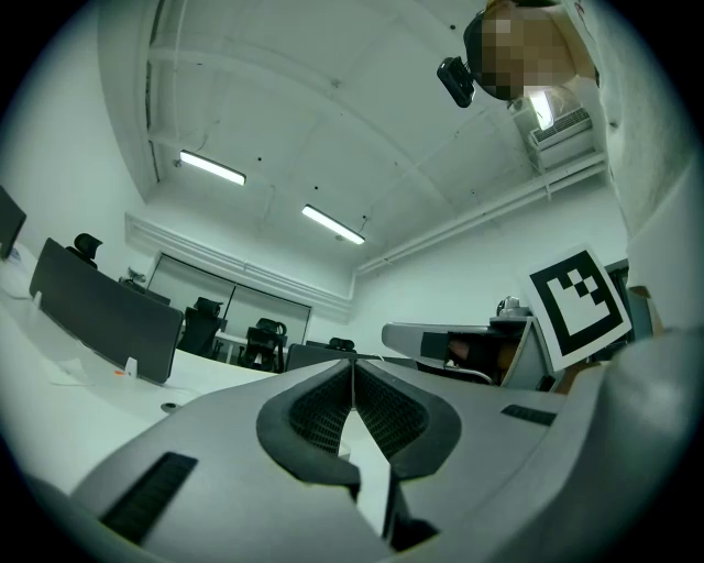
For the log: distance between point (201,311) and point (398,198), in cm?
331.7 cm
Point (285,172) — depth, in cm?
258.9 cm
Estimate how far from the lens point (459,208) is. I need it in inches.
105.8 in
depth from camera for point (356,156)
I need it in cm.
223.3 cm
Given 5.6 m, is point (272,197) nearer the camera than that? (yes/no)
Yes
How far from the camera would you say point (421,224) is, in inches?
129.0 in
